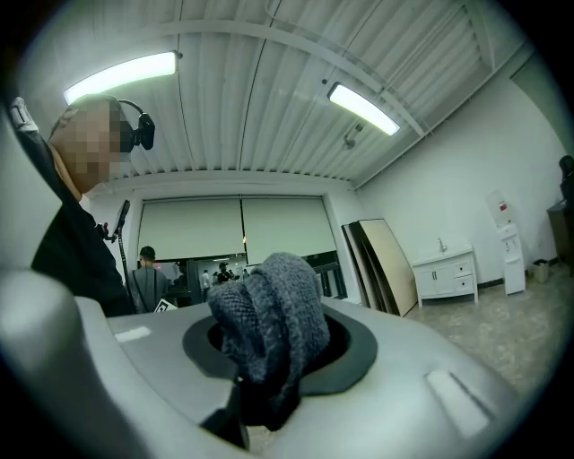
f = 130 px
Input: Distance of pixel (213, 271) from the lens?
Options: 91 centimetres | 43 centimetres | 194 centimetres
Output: 194 centimetres
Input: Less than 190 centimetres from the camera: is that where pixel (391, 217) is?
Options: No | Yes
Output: No
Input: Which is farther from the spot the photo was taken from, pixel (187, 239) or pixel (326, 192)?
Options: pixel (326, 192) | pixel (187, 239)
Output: pixel (326, 192)
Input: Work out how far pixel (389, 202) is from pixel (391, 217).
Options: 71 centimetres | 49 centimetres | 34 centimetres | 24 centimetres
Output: 34 centimetres
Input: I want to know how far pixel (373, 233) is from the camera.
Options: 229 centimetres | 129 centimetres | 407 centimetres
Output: 229 centimetres
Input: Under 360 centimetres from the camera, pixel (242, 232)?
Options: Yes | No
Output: Yes
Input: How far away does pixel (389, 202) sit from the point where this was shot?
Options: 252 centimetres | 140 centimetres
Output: 252 centimetres
